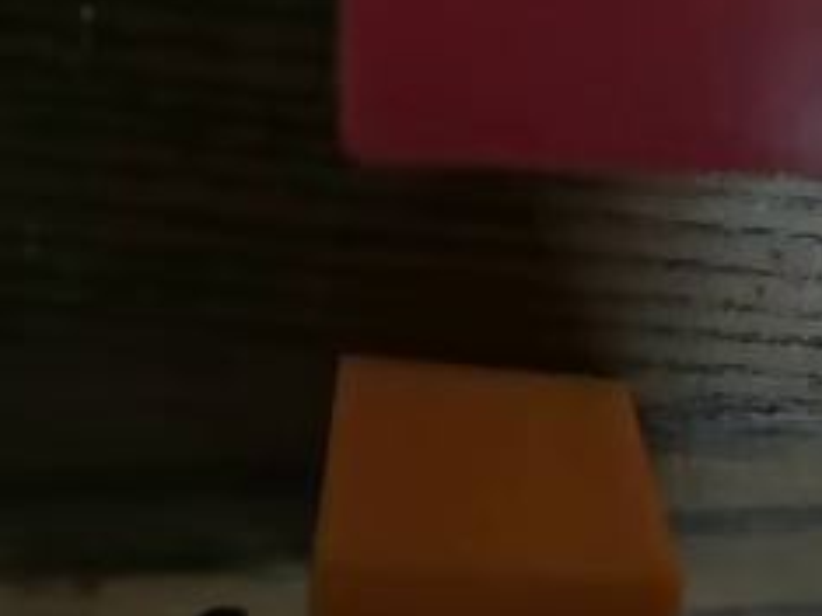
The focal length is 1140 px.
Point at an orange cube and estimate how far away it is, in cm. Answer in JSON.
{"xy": [498, 579], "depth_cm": 7.8}
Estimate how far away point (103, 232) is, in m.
0.09
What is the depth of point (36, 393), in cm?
9.9
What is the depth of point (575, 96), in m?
0.06
